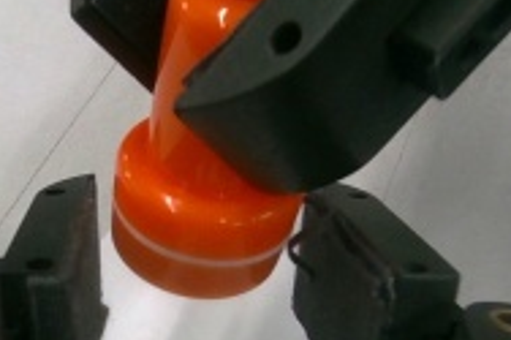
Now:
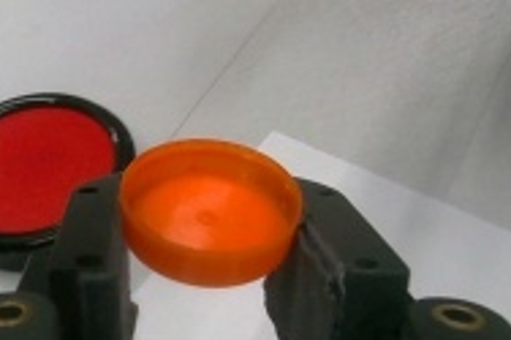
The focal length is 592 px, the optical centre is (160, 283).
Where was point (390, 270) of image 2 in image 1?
on the gripper
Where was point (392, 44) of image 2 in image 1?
hidden
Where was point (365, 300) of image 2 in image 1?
on the gripper
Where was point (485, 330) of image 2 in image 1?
on the gripper
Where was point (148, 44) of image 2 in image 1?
out of view
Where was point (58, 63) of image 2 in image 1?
out of view
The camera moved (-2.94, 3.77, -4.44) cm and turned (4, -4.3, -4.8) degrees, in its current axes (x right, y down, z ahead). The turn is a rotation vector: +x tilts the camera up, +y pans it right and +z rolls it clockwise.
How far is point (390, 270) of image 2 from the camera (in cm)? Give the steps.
In image 1: it moves with the camera, so can't triangulate
Estimated depth: about 6.4 cm
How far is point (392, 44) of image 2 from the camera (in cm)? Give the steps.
In image 1: hidden, so can't triangulate
Estimated depth: about 22.7 cm
